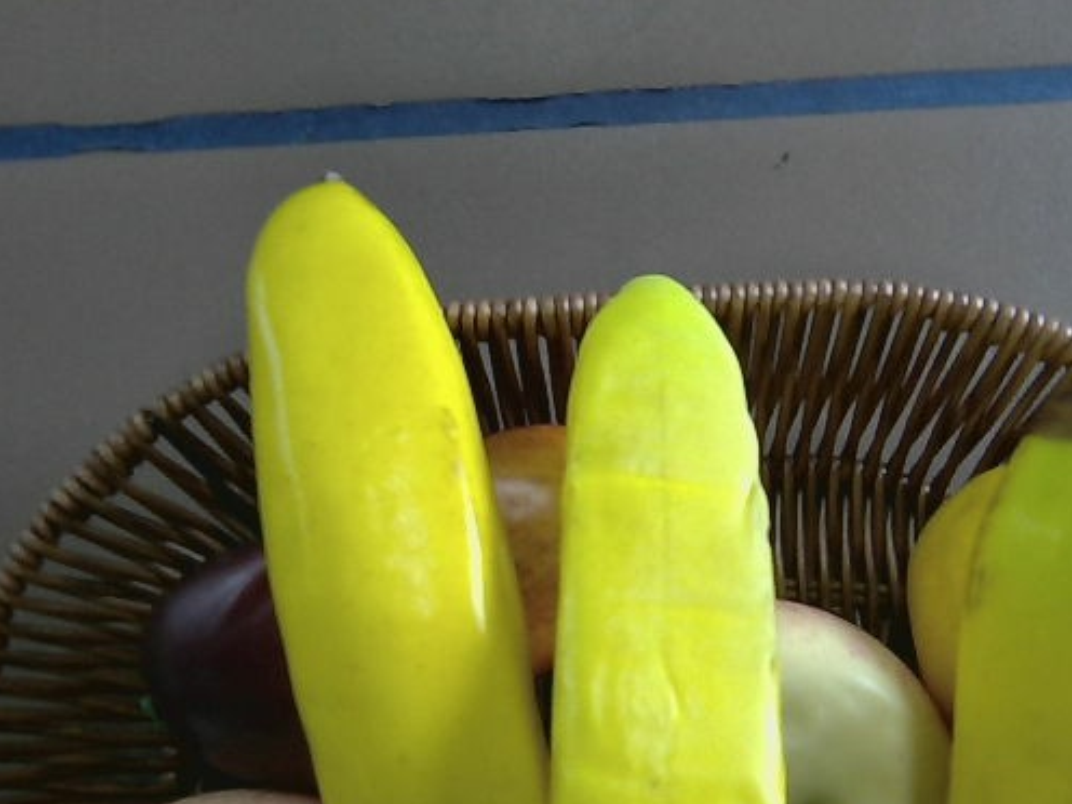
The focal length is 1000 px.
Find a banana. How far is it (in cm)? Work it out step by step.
Pixel: (390, 565)
Opposite edges: (280, 617), (510, 565)
Apparent size = sqrt((510 - 280)^2 + (617 - 565)^2) = 236 px
Actual size ≈ 3.7 cm
Distance = focal length * actual size / apparent size = 1000 * 3.7 / 236 = 15.7 cm
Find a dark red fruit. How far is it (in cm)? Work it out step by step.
Pixel: (212, 645)
Opposite edges: (194, 571), (243, 784)
Apparent size = sqrt((243 - 194)^2 + (784 - 571)^2) = 219 px
Actual size ≈ 4.5 cm
Distance = focal length * actual size / apparent size = 1000 * 4.5 / 219 = 20.5 cm
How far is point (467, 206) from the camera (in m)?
0.270
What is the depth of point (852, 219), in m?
0.268
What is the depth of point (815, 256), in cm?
26.7
